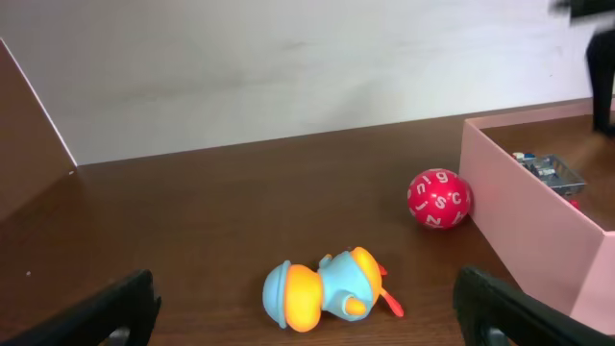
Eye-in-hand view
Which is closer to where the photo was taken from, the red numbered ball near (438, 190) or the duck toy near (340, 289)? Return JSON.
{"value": "duck toy"}
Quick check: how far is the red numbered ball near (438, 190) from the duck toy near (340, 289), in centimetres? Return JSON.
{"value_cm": 14.9}
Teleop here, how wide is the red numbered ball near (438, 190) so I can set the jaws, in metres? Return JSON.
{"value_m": 0.062}
